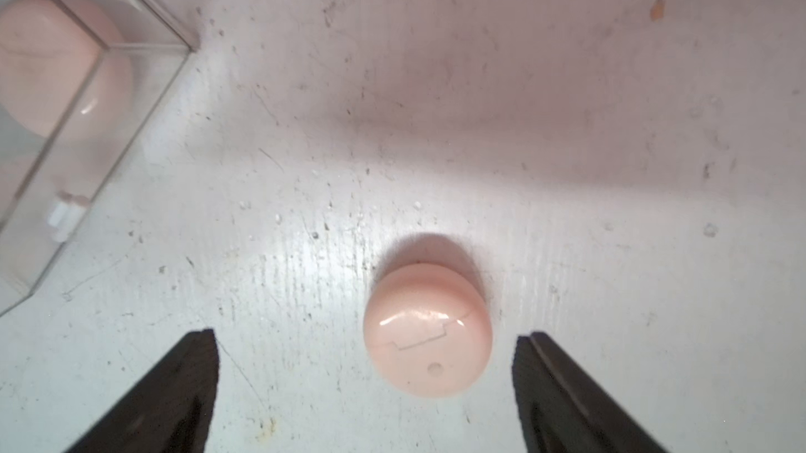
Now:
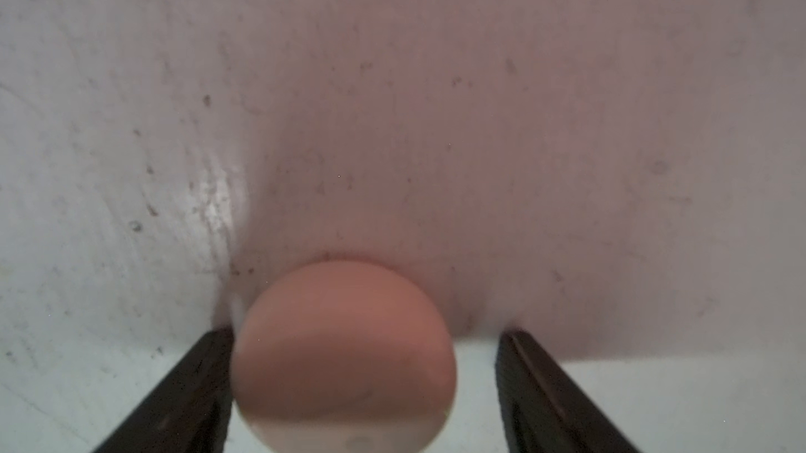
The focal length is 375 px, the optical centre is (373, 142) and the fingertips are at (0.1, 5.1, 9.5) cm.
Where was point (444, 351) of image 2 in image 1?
[485, 319]
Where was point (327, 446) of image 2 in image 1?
[416, 369]
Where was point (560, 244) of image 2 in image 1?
[555, 268]
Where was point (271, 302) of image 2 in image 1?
[383, 285]
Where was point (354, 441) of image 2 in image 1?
[432, 366]
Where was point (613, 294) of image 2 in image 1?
[590, 305]
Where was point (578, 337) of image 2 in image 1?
[570, 333]
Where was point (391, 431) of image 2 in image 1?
[454, 361]
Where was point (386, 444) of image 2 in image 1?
[451, 371]
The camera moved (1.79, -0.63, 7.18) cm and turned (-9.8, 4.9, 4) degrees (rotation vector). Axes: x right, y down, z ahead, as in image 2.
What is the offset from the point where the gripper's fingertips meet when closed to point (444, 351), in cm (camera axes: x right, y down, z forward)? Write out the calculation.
In image 1: (485, 319)
Lens distortion: small
With the camera's turn undone = (485, 319) rotated by (9.8, -4.9, -4) degrees = (454, 237)
Disparity in y = 237 - 351 = -114 px
Pixels from centre = 237 - 142 = 95 px
Depth = (focal length * move down - pixels from centre * move ahead) / disparity = (375 * (-0.63) - 95 * 7.18) / (-114) = (-236.25 - 682.1) / (-114) = -918.35 / (-114) = 8.1 cm
Right of the camera: about 1.5 cm
Down from the camera: about 4.2 cm
From the fingertips = (right, down, depth) - fingertips = (1.5, 4.2, 8.1) - (0.1, 5.1, 9.5) = (1.4, -0.9, -1.4) cm
Is that point where the fingertips would close? maybe
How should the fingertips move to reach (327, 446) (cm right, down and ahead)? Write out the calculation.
In image 1: (416, 369)
Lens distortion: small
With the camera's turn undone = (416, 369) rotated by (9.8, -4.9, -4) degrees = (394, 286)
Disparity in y = 286 - 446 = -160 px
Pixels from centre = 286 - 142 = 144 px
Depth = (focal length * move down - pixels from centre * move ahead) / disparity = (375 * (-0.63) - 144 * 7.18) / (-160) = (-236.25 - 1033.92) / (-160) = -1270.17 / (-160) = 7.9 cm
Right of the camera: about -1.0 cm
Down from the camera: about 6.0 cm
From the fingertips = (right, down, depth) - fingertips = (-1.0, 6.0, 7.9) - (0.1, 5.1, 9.5) = (-1.1, 0.9, -1.6) cm
Is that point where the fingertips would close? yes
